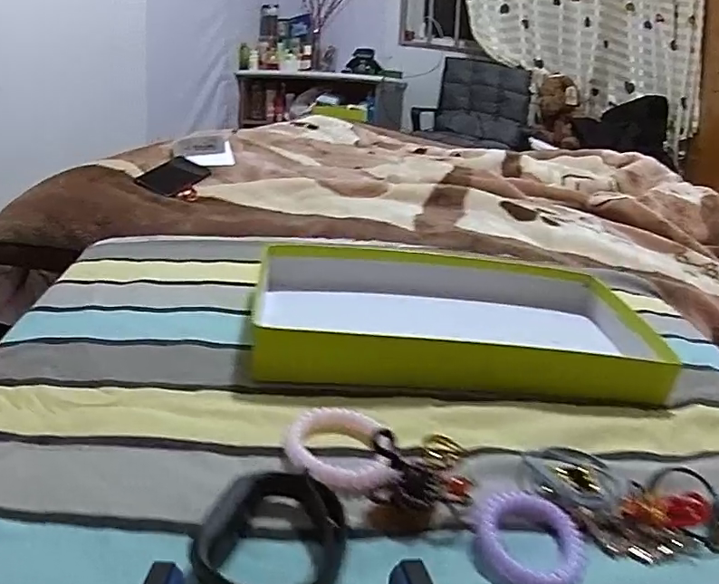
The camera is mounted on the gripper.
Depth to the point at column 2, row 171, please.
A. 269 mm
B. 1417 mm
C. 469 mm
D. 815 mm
B
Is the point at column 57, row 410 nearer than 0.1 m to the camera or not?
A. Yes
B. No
B
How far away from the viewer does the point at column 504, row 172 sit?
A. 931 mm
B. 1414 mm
B
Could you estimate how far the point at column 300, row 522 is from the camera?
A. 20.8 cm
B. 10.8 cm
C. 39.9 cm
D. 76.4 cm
A
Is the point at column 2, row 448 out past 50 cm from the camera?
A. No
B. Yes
A
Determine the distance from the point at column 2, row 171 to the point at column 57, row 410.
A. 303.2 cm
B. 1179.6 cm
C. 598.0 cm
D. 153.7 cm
D
